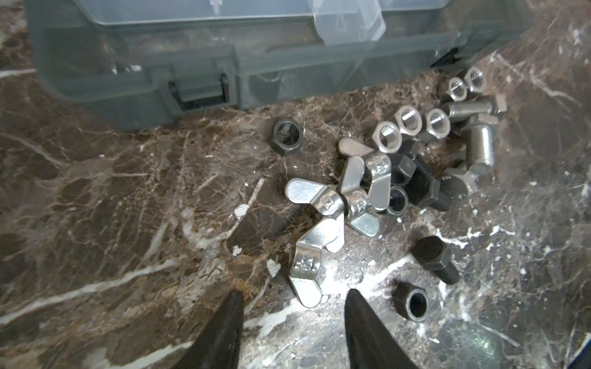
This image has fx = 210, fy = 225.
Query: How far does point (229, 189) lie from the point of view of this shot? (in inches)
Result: Measured from the camera, point (229, 189) is 5.2in away.
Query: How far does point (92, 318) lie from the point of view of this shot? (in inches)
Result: Measured from the camera, point (92, 318) is 4.2in away.
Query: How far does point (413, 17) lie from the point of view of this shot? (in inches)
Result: Measured from the camera, point (413, 17) is 7.7in away.
